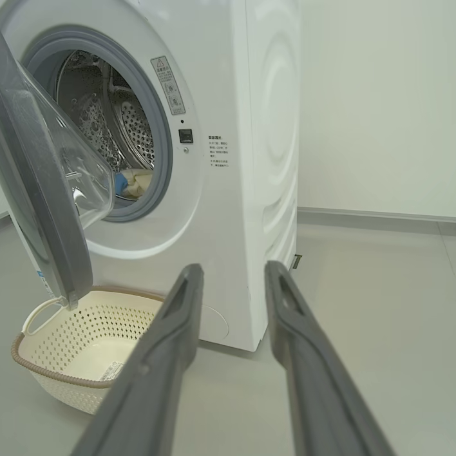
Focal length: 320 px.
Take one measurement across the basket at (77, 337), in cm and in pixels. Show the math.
Physical span: about 23.6 cm
Endpoints: (45, 390), (109, 287)
Span in pixels = sqrt((109 - 45)^2 + (390 - 287)^2) = 121 px
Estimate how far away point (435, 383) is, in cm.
60.0
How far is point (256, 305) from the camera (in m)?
0.634
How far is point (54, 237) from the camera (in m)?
0.327
